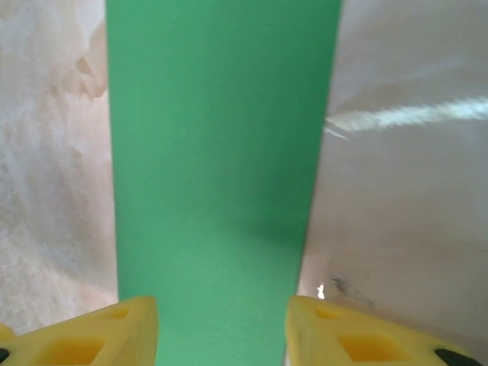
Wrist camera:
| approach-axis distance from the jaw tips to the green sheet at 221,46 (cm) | 4.1 |
